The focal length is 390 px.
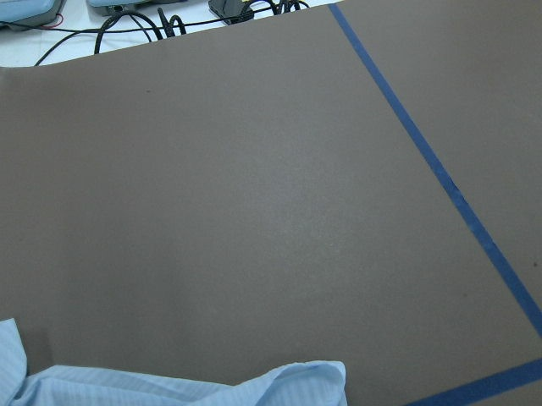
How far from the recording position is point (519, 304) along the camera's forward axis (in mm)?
248

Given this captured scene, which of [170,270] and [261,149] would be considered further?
[261,149]

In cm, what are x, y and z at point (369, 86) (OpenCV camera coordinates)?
(9.2, -10.8, 36.8)

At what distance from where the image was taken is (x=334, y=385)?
221mm

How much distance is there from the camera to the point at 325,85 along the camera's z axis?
14.69 inches

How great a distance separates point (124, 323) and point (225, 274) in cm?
7.3

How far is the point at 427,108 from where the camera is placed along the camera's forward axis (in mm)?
348

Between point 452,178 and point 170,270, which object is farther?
point 452,178

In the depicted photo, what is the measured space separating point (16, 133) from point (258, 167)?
0.754ft

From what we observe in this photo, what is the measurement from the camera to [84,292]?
0.270 m

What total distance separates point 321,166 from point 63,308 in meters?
0.215

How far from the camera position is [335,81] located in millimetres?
374

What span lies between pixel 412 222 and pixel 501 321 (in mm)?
84

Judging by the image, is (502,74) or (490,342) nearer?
(490,342)

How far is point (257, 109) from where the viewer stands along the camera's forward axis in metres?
0.359

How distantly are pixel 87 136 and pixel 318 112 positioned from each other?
209 mm

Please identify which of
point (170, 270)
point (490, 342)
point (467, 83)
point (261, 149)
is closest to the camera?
point (490, 342)

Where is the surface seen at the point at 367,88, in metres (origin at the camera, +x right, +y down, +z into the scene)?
(0.089, -0.106, 0.367)

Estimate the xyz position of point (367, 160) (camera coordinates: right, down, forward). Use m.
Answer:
(0.078, -0.034, 0.320)

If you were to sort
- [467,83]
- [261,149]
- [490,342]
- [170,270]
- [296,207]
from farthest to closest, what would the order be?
[467,83] > [261,149] > [296,207] > [170,270] > [490,342]

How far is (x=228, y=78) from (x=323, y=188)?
16.0 cm

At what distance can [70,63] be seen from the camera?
0.413 m

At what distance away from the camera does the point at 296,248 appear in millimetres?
279
